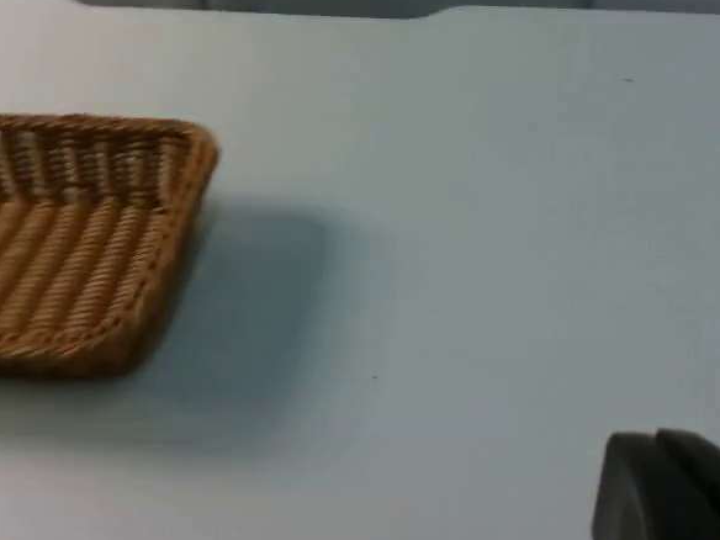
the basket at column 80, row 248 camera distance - 53cm.
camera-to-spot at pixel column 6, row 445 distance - 44cm.
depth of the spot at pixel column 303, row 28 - 74cm.
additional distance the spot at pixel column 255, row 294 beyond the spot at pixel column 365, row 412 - 7cm.
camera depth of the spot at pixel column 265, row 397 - 45cm.
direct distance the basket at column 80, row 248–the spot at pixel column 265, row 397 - 19cm.
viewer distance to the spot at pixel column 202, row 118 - 65cm.
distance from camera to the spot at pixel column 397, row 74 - 68cm.
